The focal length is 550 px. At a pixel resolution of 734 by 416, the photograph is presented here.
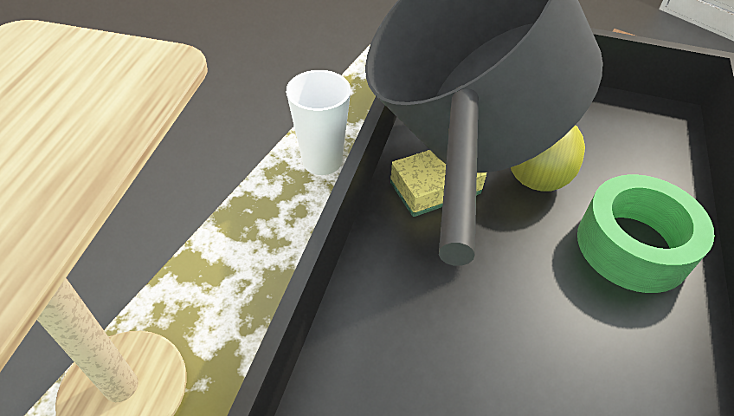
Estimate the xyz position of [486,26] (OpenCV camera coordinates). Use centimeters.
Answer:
(13.4, -20.5, 62.0)

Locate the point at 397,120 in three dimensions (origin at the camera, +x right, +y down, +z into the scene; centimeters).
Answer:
(3.8, -10.8, 68.5)

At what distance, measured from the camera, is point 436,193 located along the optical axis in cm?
57.2

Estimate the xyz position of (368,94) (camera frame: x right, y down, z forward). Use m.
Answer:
(0.002, -0.151, 0.727)

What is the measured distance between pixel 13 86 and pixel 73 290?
12.9 cm

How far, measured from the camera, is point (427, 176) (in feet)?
1.898

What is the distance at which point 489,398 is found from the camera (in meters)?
0.462

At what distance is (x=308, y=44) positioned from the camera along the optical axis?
1.931 metres

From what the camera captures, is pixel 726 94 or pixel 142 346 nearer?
pixel 142 346

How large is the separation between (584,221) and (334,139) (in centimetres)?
27.1

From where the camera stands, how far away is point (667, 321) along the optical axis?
51.2 centimetres

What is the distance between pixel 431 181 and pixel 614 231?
0.596 feet

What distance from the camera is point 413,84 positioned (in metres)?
0.615

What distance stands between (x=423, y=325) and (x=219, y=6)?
1.899m

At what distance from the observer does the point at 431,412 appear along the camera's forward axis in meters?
0.453

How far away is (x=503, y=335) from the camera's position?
49.9cm

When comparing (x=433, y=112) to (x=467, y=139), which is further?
(x=433, y=112)

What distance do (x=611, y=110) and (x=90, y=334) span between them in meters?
0.640

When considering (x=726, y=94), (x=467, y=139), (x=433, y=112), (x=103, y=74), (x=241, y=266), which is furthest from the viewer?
(x=726, y=94)

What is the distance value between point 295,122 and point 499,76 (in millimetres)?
228

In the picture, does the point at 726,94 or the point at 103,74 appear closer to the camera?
the point at 103,74

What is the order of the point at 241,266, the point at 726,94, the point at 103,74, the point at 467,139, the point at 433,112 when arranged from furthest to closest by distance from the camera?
1. the point at 726,94
2. the point at 241,266
3. the point at 433,112
4. the point at 467,139
5. the point at 103,74

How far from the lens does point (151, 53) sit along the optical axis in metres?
0.343
